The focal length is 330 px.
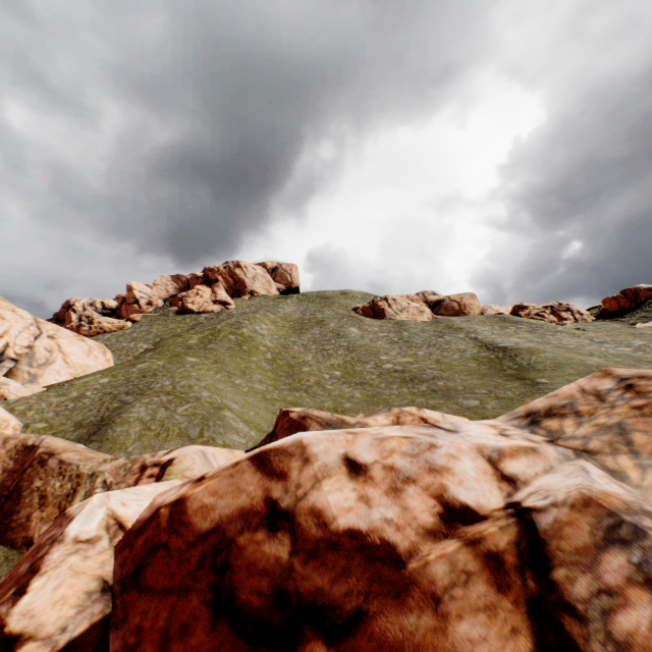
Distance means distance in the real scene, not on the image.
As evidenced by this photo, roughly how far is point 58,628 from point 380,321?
194ft

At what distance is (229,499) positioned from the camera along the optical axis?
425 centimetres

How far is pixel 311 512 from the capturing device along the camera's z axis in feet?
13.4

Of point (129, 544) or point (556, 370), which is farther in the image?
point (556, 370)

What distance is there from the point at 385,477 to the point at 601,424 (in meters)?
4.07

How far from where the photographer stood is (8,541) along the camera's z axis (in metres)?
11.4

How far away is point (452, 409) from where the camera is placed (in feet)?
74.7

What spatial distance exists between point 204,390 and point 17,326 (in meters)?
15.2

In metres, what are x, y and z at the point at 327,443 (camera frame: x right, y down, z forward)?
(0.02, 1.70, 4.70)

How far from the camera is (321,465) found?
176 inches

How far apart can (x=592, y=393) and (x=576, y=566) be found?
14.2 feet

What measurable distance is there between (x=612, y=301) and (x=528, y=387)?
51607 millimetres

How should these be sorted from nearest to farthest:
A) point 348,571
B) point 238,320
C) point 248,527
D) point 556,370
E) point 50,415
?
1. point 348,571
2. point 248,527
3. point 50,415
4. point 556,370
5. point 238,320

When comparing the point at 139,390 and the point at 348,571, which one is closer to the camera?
the point at 348,571

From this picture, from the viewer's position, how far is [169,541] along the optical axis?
4059 millimetres

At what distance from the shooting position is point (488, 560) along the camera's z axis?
11.6 feet

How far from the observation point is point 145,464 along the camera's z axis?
13.2 metres

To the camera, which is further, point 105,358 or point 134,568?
point 105,358

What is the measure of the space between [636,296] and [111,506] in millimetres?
75624

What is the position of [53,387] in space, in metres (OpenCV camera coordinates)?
(-20.64, 4.67, 24.69)

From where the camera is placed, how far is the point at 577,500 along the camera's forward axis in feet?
12.3

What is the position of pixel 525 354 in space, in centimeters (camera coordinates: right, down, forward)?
(1896, 267, 3103)

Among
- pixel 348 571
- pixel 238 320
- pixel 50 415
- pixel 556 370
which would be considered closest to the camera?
pixel 348 571
